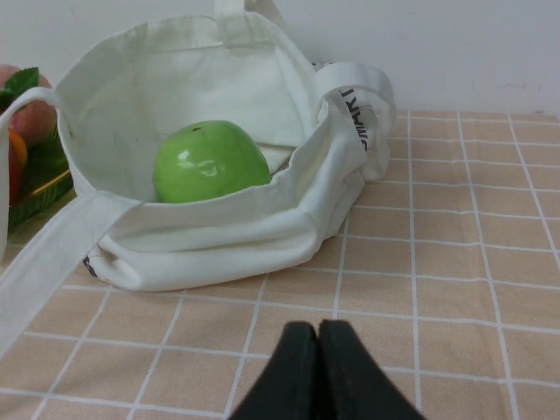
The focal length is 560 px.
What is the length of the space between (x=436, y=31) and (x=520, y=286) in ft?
0.895

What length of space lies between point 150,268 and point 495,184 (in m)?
0.295

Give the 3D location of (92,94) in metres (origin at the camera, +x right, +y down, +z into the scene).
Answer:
(-0.134, -0.083, 0.408)

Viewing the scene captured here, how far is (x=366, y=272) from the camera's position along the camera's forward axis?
378mm

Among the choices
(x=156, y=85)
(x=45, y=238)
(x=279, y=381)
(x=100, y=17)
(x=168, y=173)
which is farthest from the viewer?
(x=100, y=17)

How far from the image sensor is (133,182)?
1.339 feet

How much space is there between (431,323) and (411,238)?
3.24 inches

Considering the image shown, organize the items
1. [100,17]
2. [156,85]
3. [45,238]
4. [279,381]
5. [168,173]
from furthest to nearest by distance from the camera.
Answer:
[100,17], [156,85], [168,173], [45,238], [279,381]

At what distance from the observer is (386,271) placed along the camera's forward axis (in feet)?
1.245

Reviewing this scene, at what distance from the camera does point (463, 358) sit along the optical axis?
1.054 ft

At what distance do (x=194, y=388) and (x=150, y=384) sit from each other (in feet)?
0.078

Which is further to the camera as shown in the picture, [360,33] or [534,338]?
[360,33]

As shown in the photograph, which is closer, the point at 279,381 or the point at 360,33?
the point at 279,381

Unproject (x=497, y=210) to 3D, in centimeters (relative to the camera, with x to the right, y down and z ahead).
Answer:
(17.0, 0.0, 44.0)

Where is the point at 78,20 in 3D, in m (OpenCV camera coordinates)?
(-0.203, -0.191, 0.573)

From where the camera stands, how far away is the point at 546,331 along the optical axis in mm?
339

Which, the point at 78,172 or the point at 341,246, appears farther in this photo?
the point at 341,246

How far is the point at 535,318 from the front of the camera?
348mm

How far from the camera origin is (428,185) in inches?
18.32

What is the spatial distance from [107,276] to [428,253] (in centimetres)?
21.7

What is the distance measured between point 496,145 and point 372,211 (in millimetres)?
169

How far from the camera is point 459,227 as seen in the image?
0.421m

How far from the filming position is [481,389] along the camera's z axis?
0.998 feet
